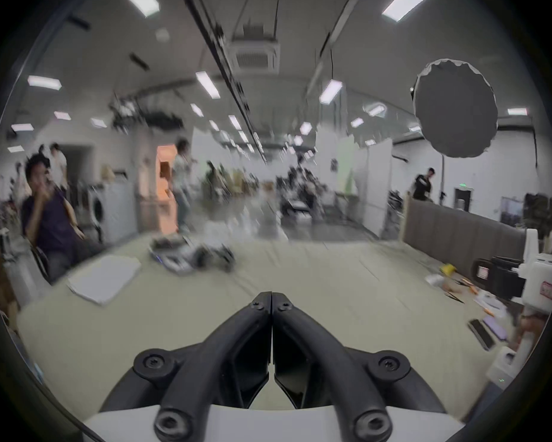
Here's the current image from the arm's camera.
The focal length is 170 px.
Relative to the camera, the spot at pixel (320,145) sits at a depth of 549.1 cm.
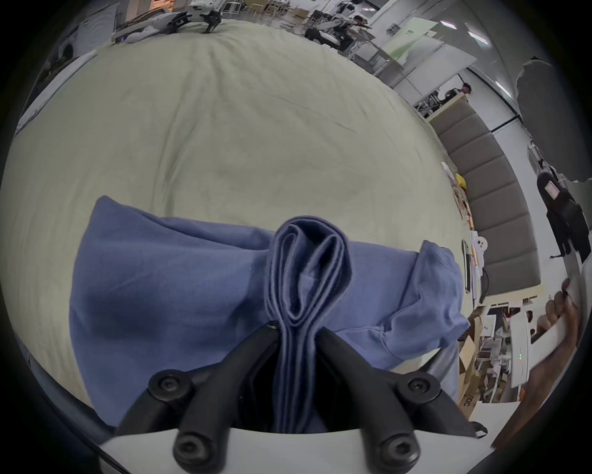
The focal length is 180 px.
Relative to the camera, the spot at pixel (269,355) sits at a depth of 6.6 cm.
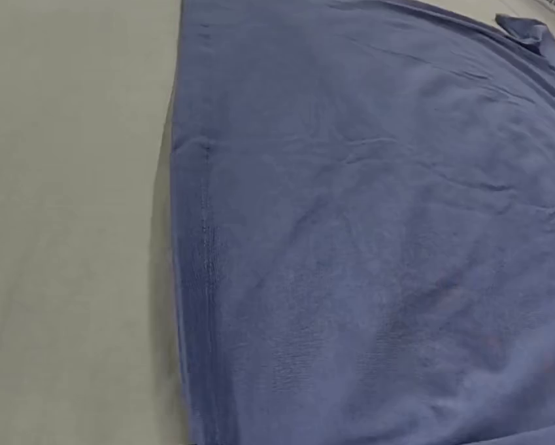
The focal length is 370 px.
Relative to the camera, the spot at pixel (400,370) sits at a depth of 15.5 cm.
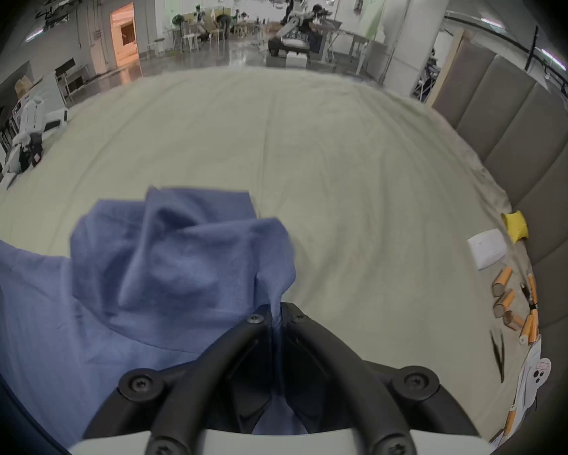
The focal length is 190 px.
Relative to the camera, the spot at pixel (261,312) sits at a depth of 9.1 cm.
